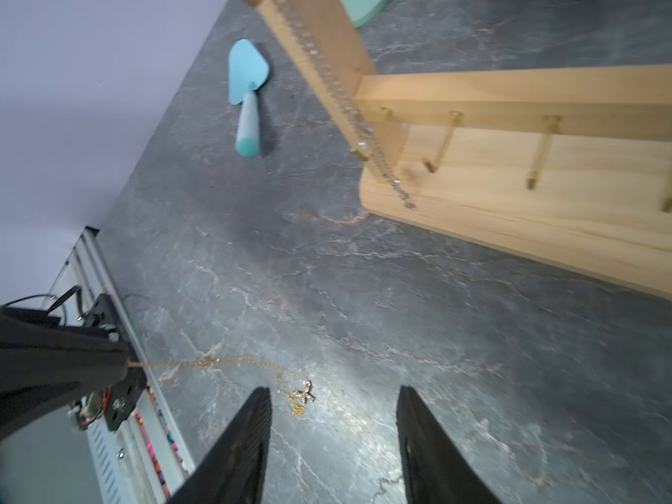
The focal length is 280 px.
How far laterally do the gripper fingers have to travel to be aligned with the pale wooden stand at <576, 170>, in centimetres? right by 14.7
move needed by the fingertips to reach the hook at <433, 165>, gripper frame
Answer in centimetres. right by 7.7 / up by 4.2 / forward by 15.8
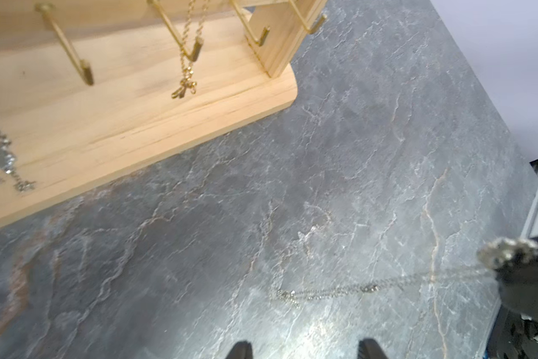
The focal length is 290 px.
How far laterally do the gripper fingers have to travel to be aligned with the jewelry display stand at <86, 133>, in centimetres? left by 12.2
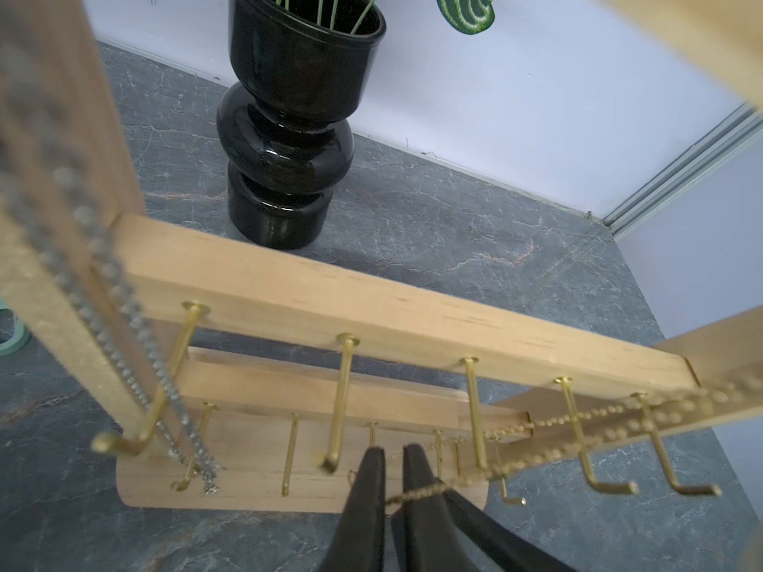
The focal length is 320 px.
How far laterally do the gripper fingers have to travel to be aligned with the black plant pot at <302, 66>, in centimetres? left by 4.8
